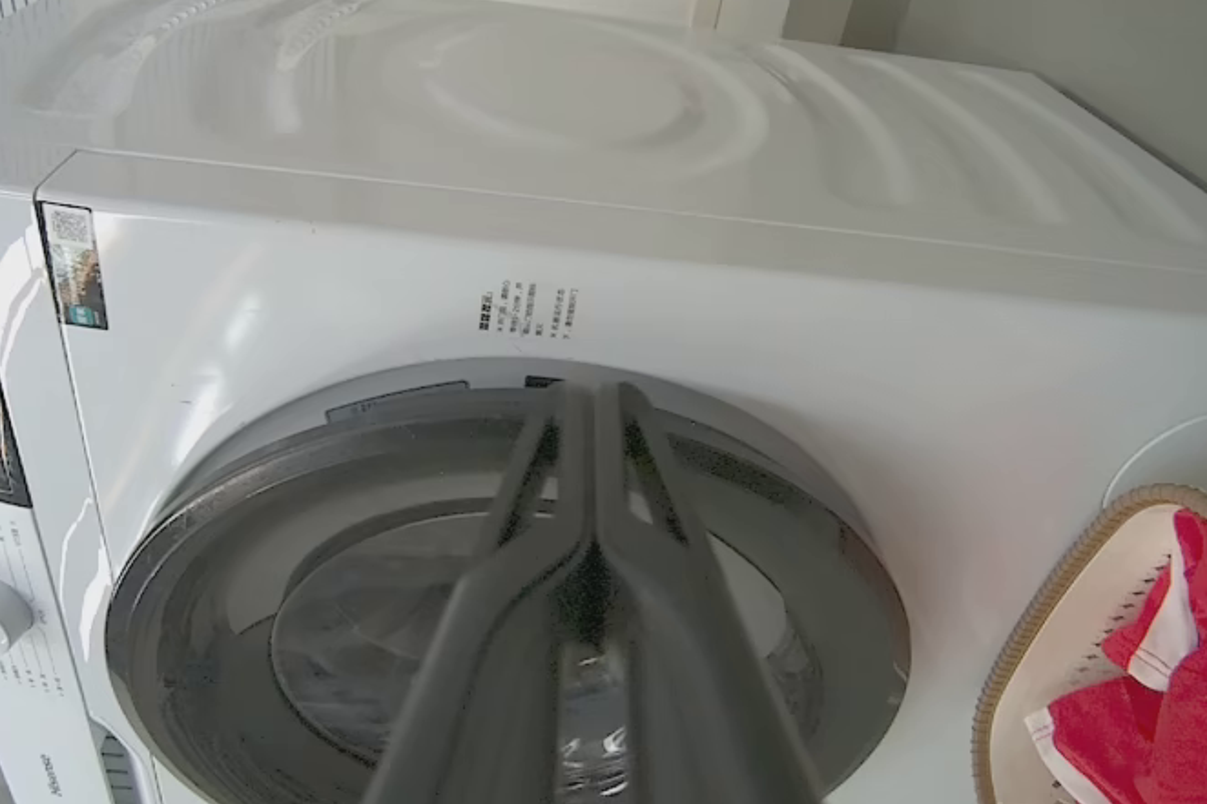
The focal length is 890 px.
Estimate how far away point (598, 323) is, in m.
0.45
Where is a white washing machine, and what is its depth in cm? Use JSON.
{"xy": [237, 230], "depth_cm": 43.8}
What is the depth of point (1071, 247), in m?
0.52
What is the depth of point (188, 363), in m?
0.47
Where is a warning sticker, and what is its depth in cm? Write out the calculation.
Location: (75, 267)
Edges: (65, 206), (84, 327)
Size in the image = √((84 − 65)² + (327 − 206)²) = 122 px
True size ≈ 6.3 cm
Distance = focal length × true size ÷ size in the image = 890 × 6.3 ÷ 122 = 46.0 cm
